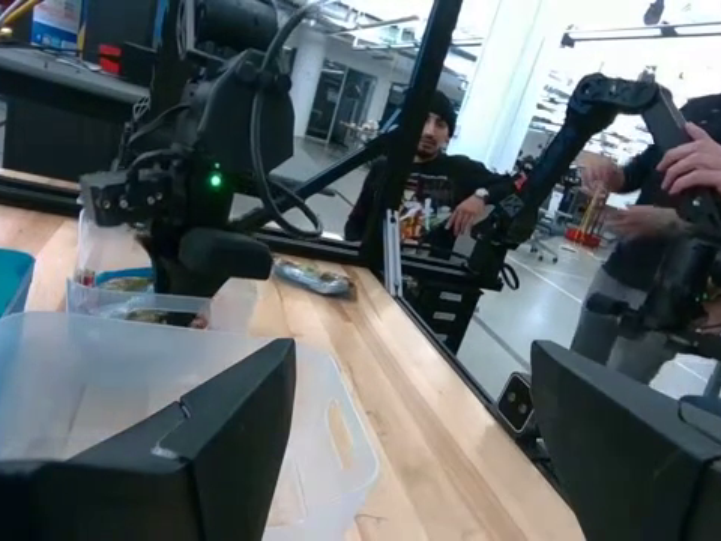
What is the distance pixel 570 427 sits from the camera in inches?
3.38

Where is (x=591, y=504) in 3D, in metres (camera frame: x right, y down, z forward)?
(0.039, 0.039, 0.080)

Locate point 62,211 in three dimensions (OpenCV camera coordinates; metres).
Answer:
(-0.452, -0.090, 0.741)

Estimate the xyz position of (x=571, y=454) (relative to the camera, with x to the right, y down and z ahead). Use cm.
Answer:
(3.8, 3.3, 8.6)

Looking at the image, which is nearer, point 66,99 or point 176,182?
point 176,182

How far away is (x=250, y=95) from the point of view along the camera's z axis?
1.040 feet

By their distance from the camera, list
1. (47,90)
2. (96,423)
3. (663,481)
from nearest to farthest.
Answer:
(663,481)
(96,423)
(47,90)

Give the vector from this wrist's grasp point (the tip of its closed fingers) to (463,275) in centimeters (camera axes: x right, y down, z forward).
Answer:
(19.1, -1.0, 84.9)

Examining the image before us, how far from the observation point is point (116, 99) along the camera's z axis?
62.23 inches

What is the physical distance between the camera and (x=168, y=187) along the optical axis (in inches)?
13.46

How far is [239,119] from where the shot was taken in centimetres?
32.1

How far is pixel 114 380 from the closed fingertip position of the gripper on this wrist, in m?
0.31

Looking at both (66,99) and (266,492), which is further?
(66,99)

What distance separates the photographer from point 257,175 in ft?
1.07

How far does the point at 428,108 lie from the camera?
2.558ft

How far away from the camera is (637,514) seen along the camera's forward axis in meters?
0.07

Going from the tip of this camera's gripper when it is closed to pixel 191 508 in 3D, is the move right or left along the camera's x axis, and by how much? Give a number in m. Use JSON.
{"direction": "left", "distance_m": 0.031}

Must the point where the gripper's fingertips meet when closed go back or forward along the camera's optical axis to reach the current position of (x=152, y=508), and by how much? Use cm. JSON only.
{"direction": "back", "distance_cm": 6.2}

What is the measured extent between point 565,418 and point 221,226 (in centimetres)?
32.4

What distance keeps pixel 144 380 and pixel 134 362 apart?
0.65 inches

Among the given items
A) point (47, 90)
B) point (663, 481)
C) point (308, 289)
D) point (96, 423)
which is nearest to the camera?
point (663, 481)

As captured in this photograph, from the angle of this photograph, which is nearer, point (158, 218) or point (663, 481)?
point (663, 481)

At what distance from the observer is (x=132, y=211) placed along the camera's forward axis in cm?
35.1

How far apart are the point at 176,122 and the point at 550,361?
347 millimetres

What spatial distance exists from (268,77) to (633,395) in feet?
0.97
